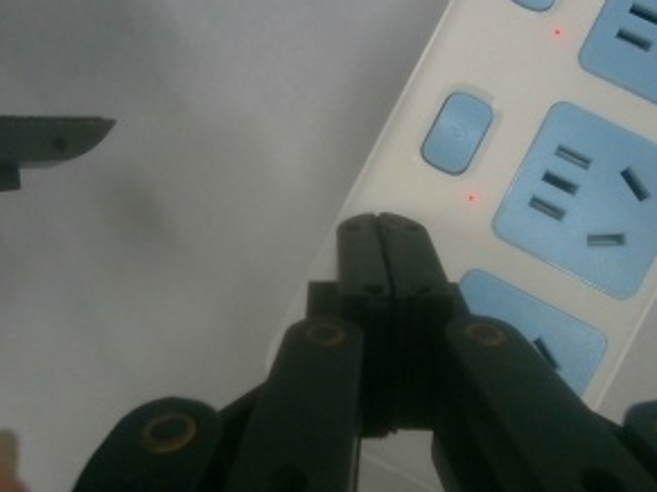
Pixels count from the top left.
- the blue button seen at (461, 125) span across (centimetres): 1.1
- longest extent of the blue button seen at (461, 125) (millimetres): 17
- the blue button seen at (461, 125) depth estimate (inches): 4.4
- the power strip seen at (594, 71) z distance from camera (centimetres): 10.9
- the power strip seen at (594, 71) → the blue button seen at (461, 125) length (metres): 0.031
